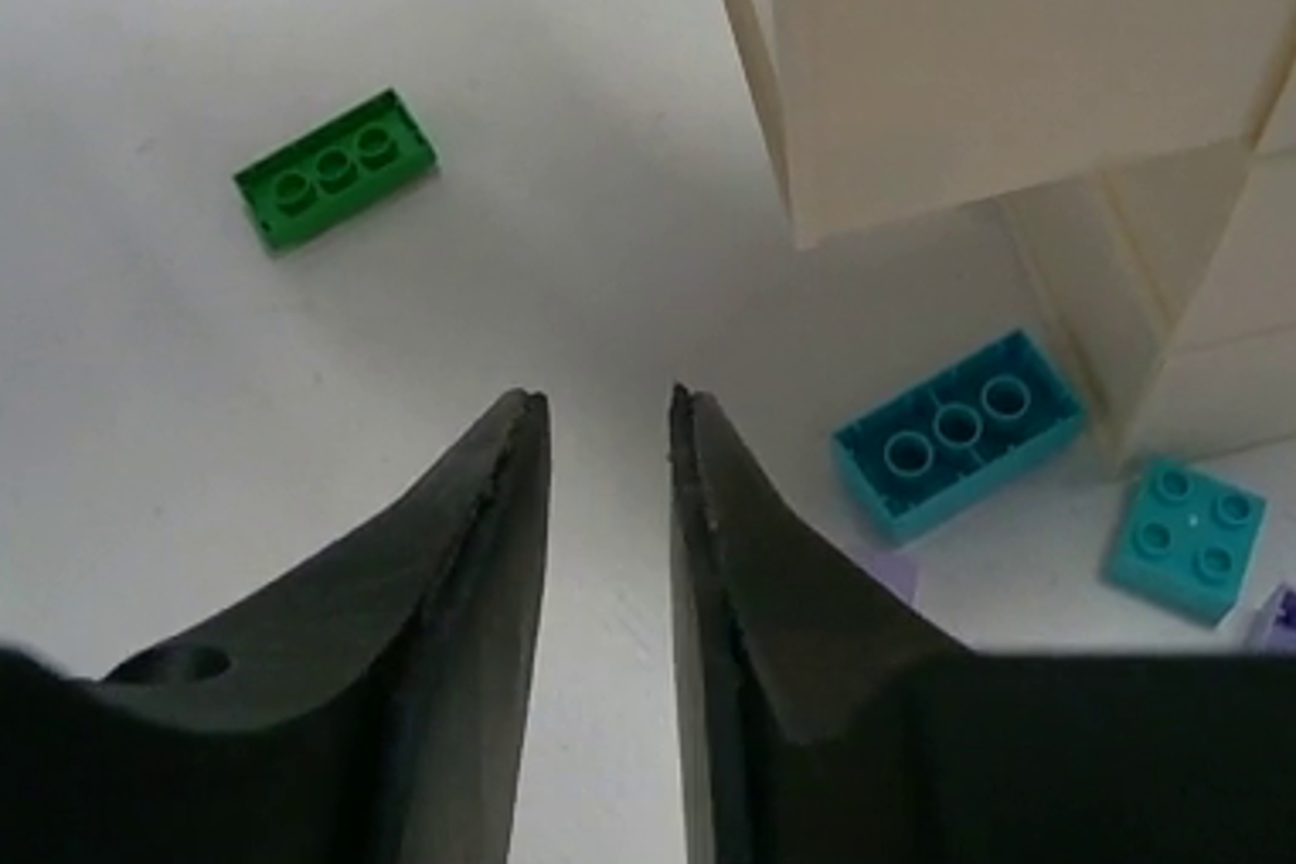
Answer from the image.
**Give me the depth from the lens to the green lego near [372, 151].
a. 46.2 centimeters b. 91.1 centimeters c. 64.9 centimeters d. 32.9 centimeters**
a.

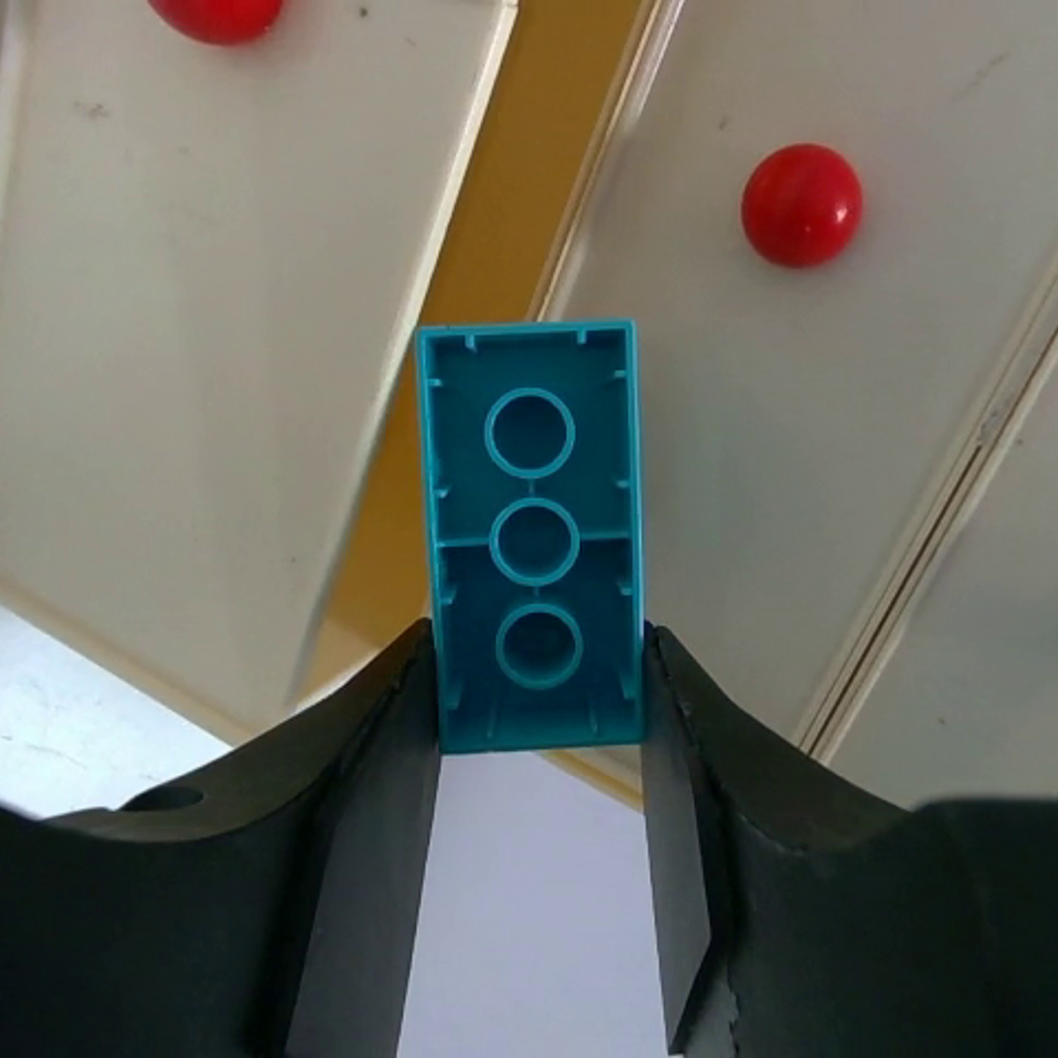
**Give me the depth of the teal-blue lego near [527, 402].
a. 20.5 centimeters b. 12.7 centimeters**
b.

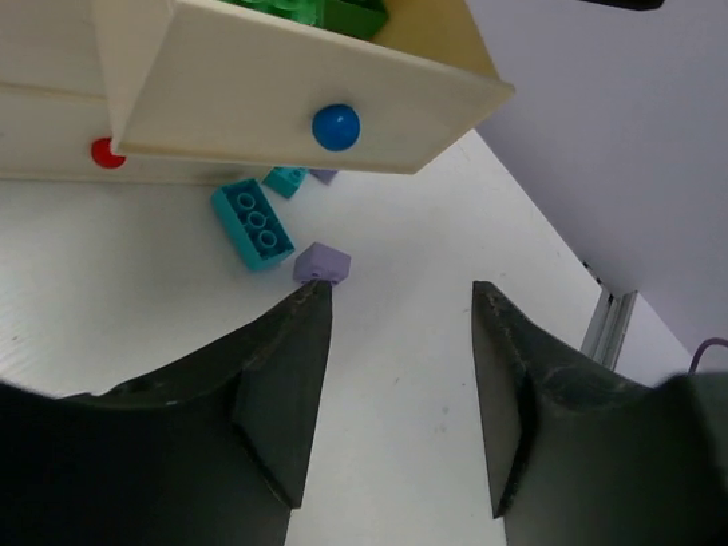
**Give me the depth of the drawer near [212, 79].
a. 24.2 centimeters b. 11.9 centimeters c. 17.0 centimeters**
c.

